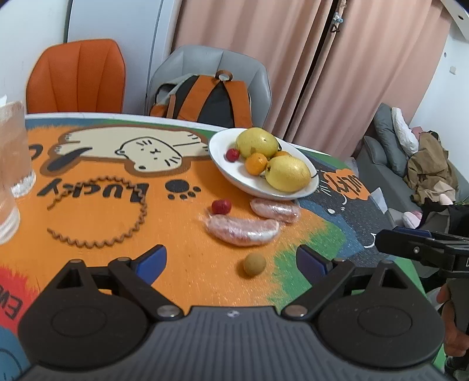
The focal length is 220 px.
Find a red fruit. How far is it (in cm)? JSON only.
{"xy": [220, 207], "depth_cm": 28.9}
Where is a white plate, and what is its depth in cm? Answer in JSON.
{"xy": [225, 142], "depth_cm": 40.9}
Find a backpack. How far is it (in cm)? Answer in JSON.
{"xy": [207, 99], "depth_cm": 69.7}
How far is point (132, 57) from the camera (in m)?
0.80
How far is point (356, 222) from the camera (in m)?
0.38
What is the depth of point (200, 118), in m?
0.68
